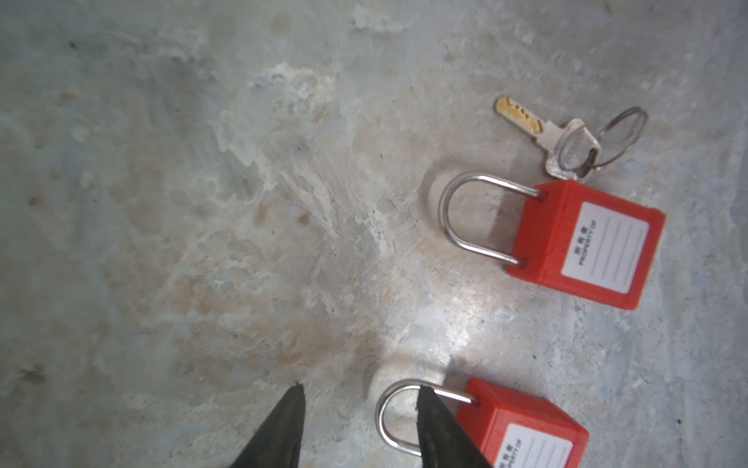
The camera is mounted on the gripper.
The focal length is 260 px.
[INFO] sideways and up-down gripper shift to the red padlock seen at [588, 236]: right by 3 inches, then up by 2 inches
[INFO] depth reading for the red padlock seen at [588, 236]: 4 inches
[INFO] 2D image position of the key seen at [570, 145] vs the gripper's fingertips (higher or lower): higher
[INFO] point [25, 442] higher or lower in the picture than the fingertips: lower
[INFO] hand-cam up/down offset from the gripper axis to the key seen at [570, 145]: up by 3 inches
